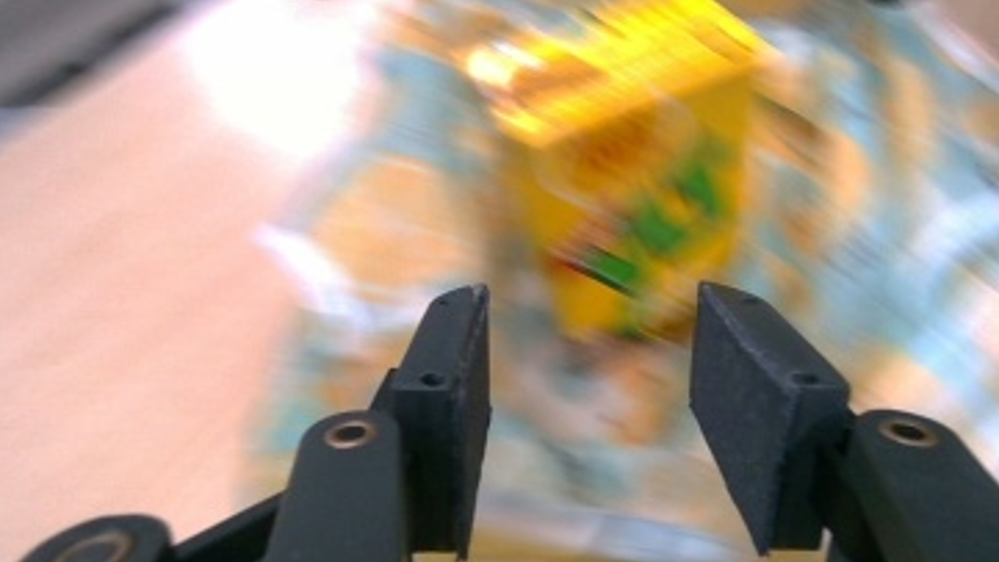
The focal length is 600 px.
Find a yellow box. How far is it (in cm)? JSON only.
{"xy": [618, 98], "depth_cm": 14.2}
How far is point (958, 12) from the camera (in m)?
0.302
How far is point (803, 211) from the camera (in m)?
0.239
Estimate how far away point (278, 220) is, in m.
0.307
